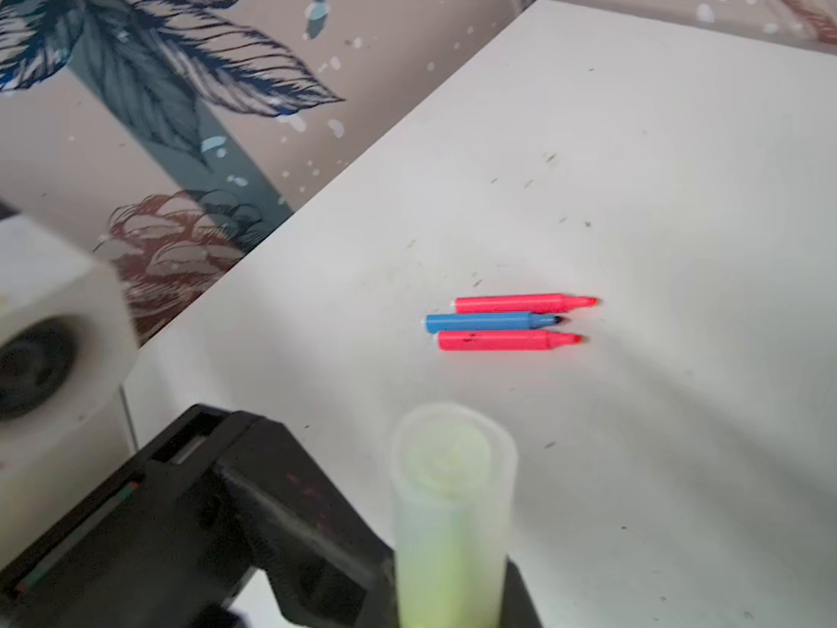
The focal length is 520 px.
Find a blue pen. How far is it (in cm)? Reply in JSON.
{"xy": [491, 322], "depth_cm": 42.2}
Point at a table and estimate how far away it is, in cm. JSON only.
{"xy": [829, 318], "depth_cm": 33.9}
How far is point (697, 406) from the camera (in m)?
0.340
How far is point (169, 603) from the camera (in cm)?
13.0
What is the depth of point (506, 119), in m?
0.588
